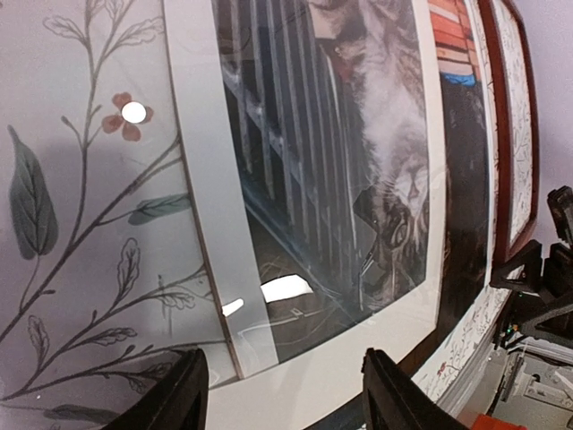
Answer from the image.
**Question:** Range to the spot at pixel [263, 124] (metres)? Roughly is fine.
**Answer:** The spot at pixel [263, 124] sits about 0.10 m away.

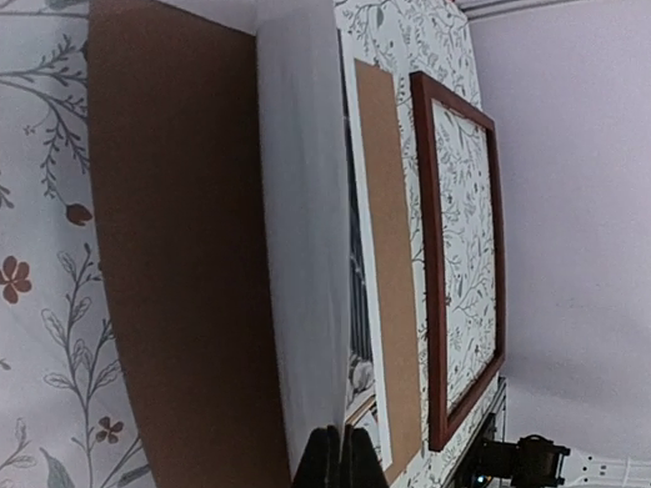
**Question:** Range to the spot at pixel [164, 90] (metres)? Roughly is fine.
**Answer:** The spot at pixel [164, 90] sits about 0.19 m away.

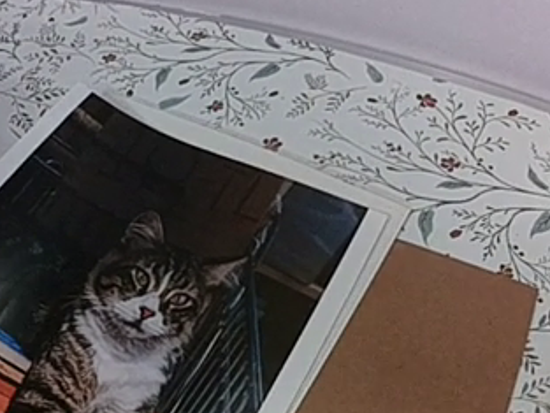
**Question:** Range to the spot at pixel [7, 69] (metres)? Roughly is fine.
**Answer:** The spot at pixel [7, 69] sits about 0.59 m away.

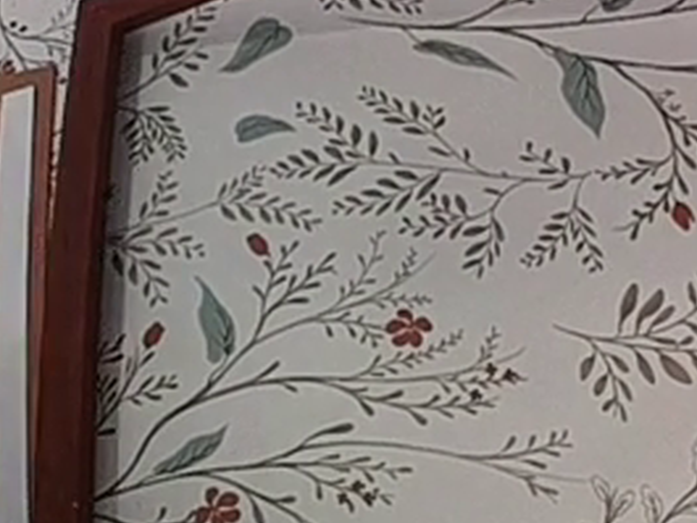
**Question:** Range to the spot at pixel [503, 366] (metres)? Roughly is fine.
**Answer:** The spot at pixel [503, 366] sits about 0.30 m away.

